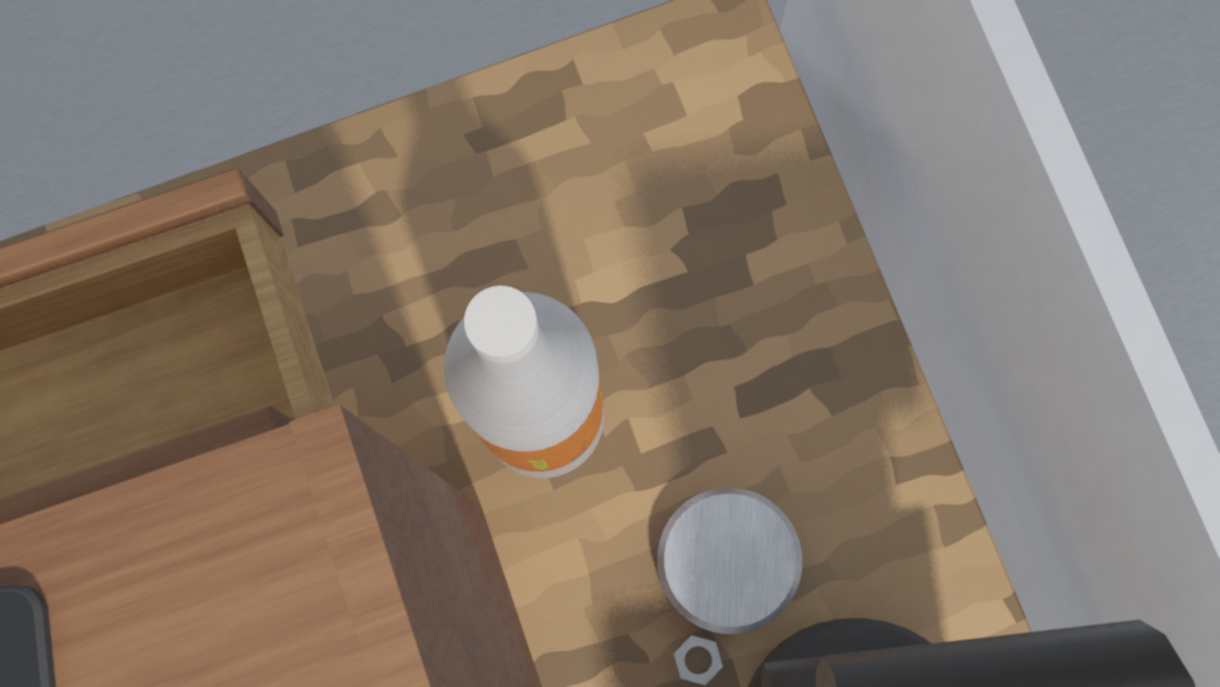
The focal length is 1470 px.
the bottle located at (526,381) depth (from camera) (inches):
26.7
the nut located at (713,665) z distance from camera (inches):
34.3
further back: the spot at (281,540) or the can located at (728,561):
can located at (728,561)
viewer distance to the spot at (950,143) (inches):
32.7
depth of the spot at (591,289) (inches):
36.5
depth of the spot at (59,647) (inches):
17.7
straight-line distance the spot at (885,637) to the can located at (728,561) (inches):
3.9
